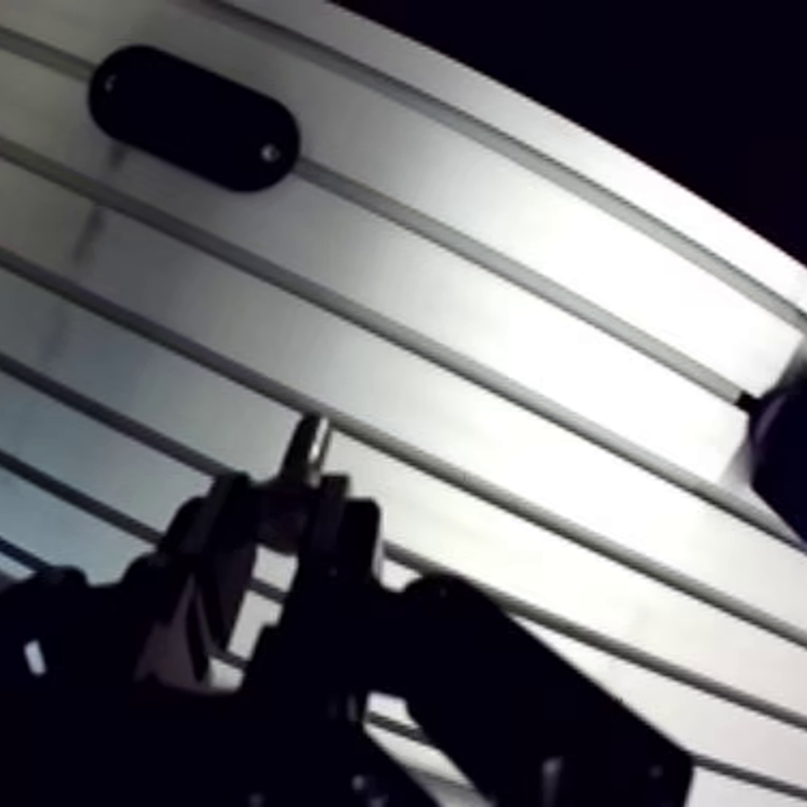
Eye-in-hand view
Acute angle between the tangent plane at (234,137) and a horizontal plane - 3 deg
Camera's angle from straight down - 16 deg
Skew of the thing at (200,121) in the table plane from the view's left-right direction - 27 deg
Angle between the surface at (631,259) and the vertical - 90 deg
